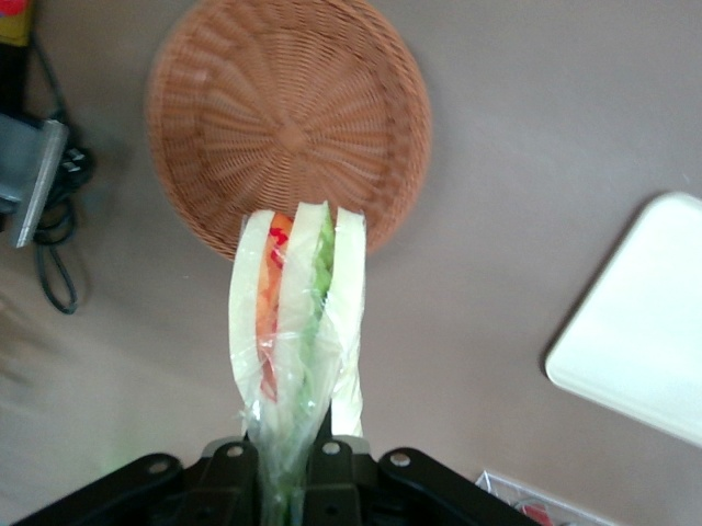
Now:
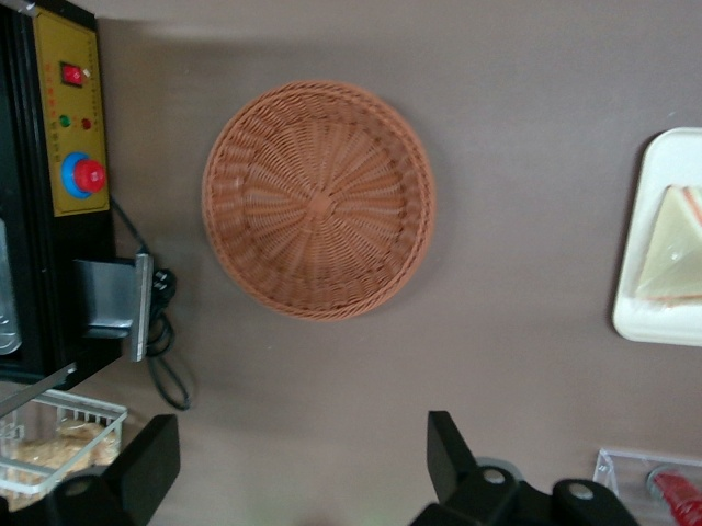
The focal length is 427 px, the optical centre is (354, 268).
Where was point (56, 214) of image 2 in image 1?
out of view
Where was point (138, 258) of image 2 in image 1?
[47, 124]
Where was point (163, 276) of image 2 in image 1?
[79, 156]
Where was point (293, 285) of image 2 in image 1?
[232, 219]
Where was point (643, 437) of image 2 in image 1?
[526, 471]
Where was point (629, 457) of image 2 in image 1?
[506, 484]
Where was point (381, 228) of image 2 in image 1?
[351, 190]
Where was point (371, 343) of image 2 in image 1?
hidden
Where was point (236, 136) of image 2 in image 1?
[217, 17]
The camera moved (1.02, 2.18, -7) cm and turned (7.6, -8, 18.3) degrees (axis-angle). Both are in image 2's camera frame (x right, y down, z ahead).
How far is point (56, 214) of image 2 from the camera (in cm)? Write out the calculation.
Match in image 1: out of view, so can't triangulate
Depth by eye ≈ 50.9 cm
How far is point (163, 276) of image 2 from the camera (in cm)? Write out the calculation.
Match in image 1: (79, 156)
Lens distortion: small
Without the rotation = (79, 156) rotated by (-7.6, 8, -18.3) degrees = (148, 294)
Shift in y = 294 - 276 = 18 px
Pixels from centre = 294 - 268 = 26 px
Depth = (focal length * move down - pixels from centre * move ahead) / shift = (427 * 2.18 - 26 * (-7)) / 18 = (930.86 - (-182)) / 18 = 1112.86 / 18 = 61.8 cm
